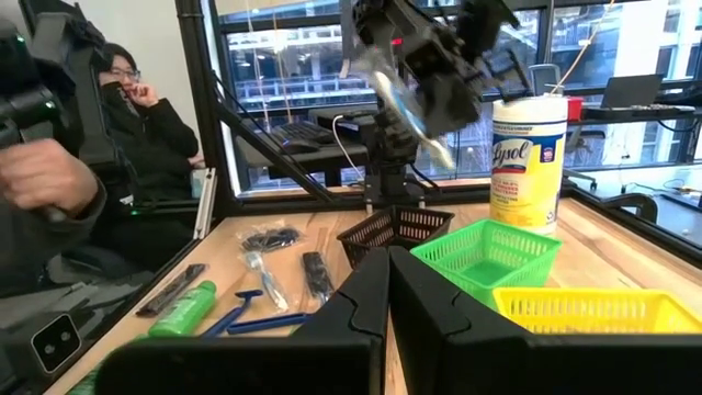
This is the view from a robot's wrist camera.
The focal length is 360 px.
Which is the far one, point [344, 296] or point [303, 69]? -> Point [303, 69].
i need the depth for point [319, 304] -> 42.9 cm.
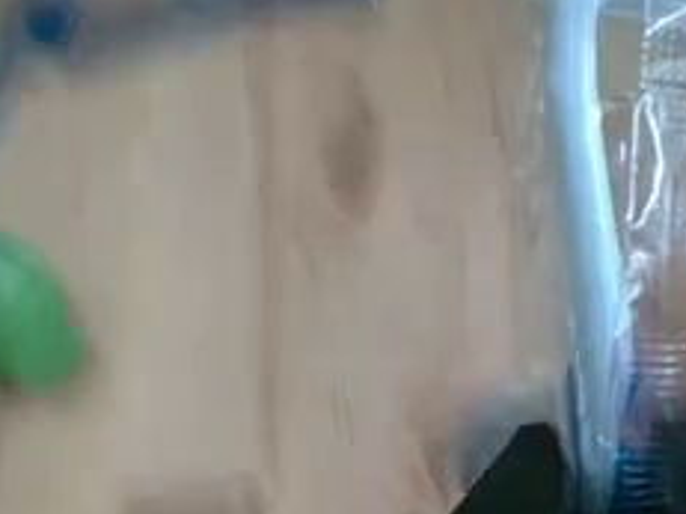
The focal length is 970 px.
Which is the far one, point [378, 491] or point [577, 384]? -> Point [378, 491].
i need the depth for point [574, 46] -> 9.8 cm.
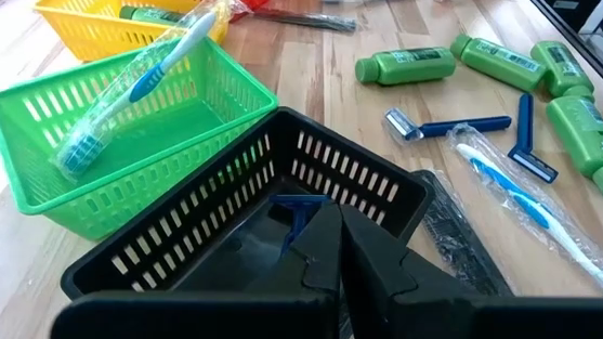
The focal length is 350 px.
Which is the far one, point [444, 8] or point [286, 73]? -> Point [444, 8].
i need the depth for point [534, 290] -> 21.9 cm.
